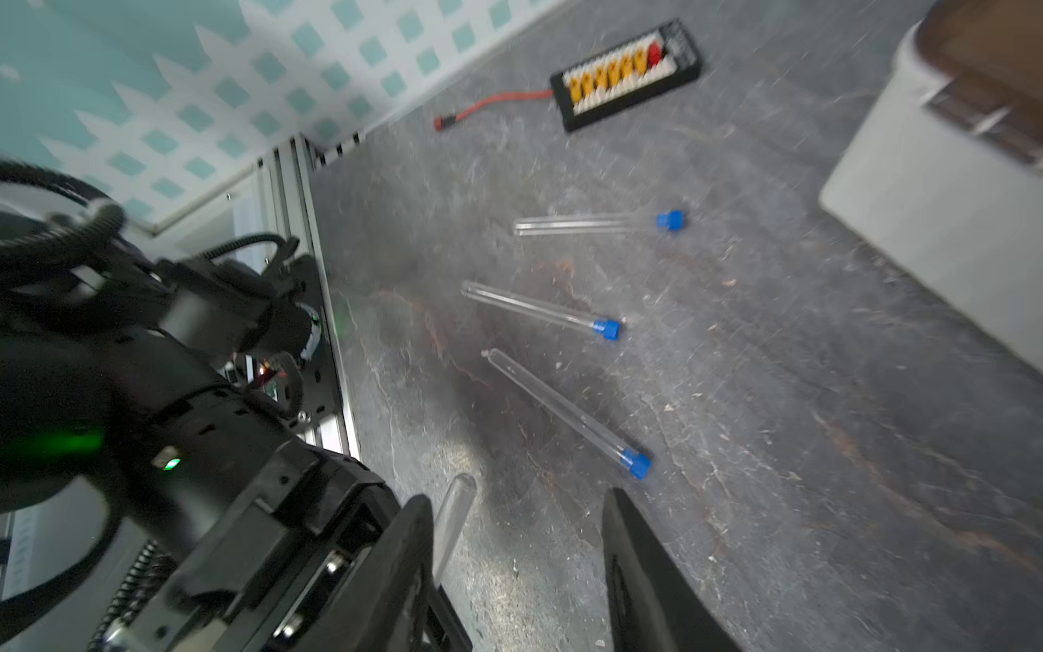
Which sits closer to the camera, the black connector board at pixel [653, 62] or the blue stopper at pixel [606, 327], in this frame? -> The nearer one is the blue stopper.
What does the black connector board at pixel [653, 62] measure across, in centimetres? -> 6.7 cm or so.
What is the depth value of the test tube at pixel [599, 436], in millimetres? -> 297 mm or so.
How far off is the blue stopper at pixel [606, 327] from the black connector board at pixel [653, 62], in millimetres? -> Around 269 mm, point to point.
